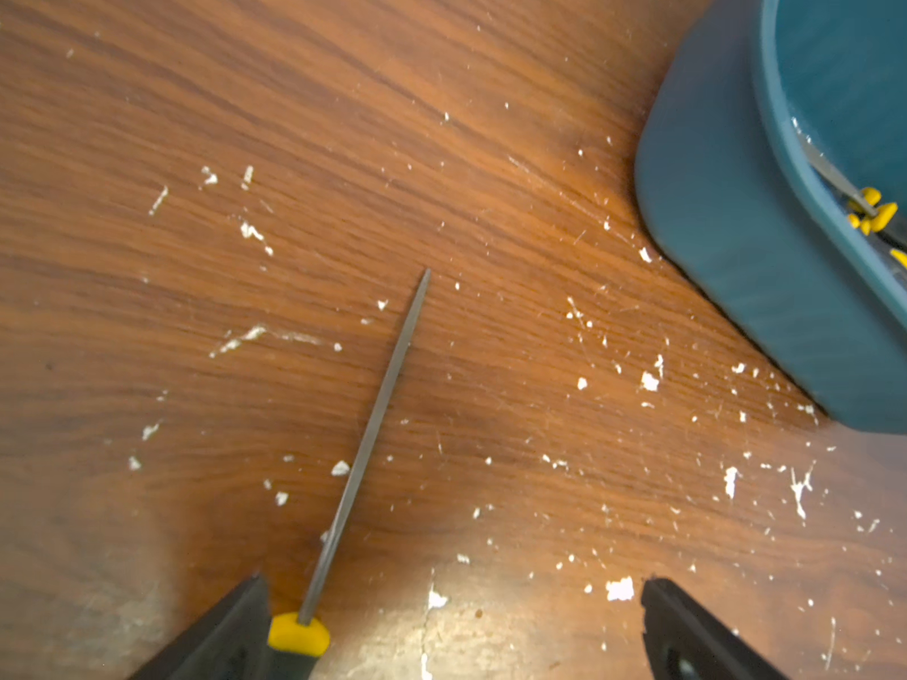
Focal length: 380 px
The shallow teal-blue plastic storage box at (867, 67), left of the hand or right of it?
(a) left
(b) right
b
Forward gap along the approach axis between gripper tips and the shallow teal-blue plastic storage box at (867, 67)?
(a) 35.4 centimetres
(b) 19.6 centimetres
b
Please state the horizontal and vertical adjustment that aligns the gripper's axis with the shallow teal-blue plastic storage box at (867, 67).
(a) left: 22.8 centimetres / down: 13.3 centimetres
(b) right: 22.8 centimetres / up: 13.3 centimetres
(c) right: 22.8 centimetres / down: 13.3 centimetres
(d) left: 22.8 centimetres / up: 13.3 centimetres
b
